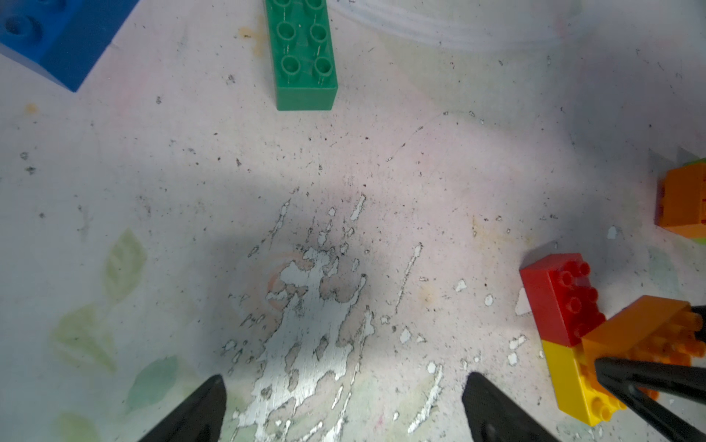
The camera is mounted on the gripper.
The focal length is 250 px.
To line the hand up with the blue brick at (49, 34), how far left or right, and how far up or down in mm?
left: 121, up: 112

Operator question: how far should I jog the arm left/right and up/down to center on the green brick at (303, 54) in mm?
left: 21, up: 108

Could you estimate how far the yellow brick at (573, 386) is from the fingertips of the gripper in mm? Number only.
160

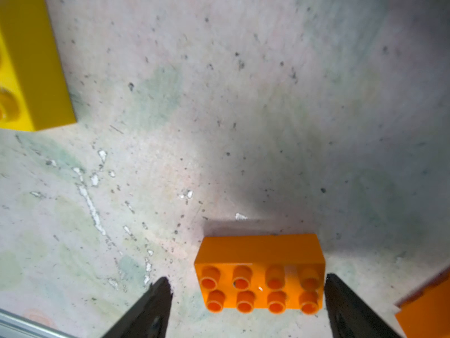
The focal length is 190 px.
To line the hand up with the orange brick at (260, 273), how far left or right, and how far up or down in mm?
right: 8, up: 5

